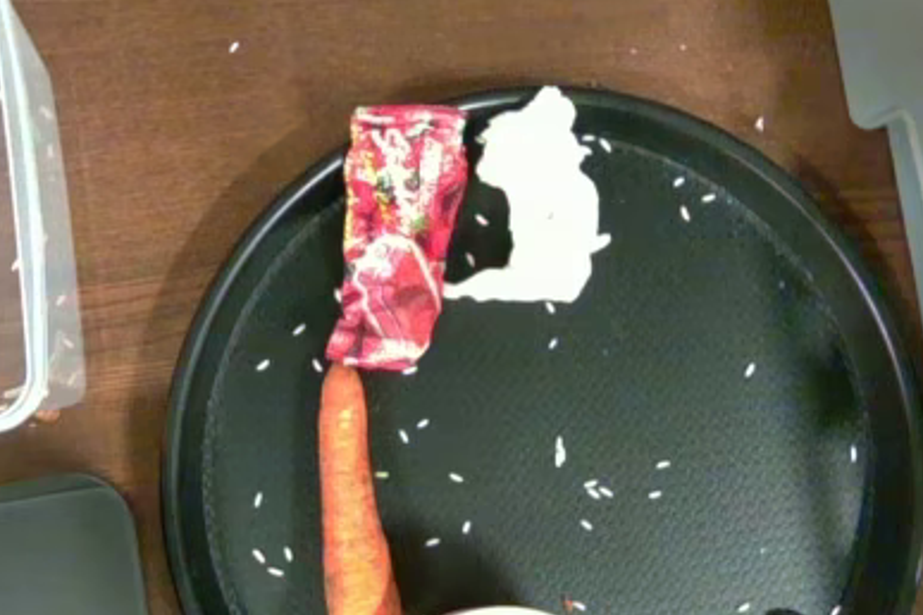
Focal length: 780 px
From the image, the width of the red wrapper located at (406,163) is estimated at 4.7 cm.
